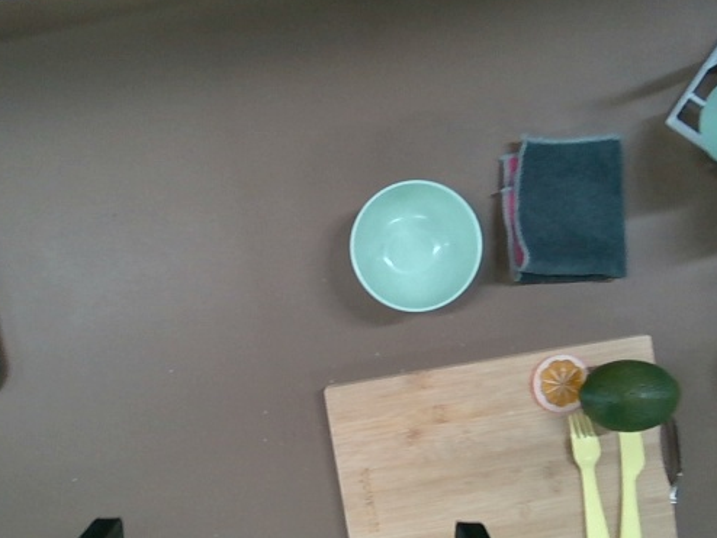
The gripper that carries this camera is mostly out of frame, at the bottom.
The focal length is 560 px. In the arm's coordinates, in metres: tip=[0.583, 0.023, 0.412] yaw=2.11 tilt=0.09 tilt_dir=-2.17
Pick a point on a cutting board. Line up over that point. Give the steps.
Cutting board: at (441, 445)
Going straight down, the gripper lands at: (333, 376)
Error right in the image ≈ 0.108 m
Error up in the image ≈ -0.071 m
Image right, in the arm's axes = (cos(yaw), sin(yaw)) = (cos(2.11), sin(2.11)) = (-0.513, 0.858)
Image up, in the arm's axes = (-sin(yaw), cos(yaw)) = (-0.858, -0.513)
Move = error right × image right + error up × image up = 0.108 × (-0.513, 0.858) + (-0.071) × (-0.858, -0.513) = (0.006, 0.129) m
Goal = tip + move = (0.583, 0.023) + (0.006, 0.129) = (0.589, 0.152) m
Length of the move = √(0.006² + 0.129²) = 0.129 m
Already lined up (within 0.02 m)? 0.129 ≥ 0.02, so no
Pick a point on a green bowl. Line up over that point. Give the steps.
Green bowl: at (417, 235)
Going straight down, the gripper lands at: (333, 376)
Error right in the image ≈ 0.085 m
Error up in the image ≈ 0.139 m
Image right, in the arm's axes = (cos(yaw), sin(yaw)) = (cos(2.11), sin(2.11)) = (-0.513, 0.858)
Image up, in the arm's axes = (-sin(yaw), cos(yaw)) = (-0.858, -0.513)
Move = error right × image right + error up × image up = 0.085 × (-0.513, 0.858) + 0.139 × (-0.858, -0.513) = (-0.163, 0.002) m
Goal = tip + move = (0.583, 0.023) + (-0.163, 0.002) = (0.420, 0.025) m
Length of the move = √((-0.163)² + 0.002²) = 0.163 m
Already lined up (within 0.02 m)? 0.163 ≥ 0.02, so no
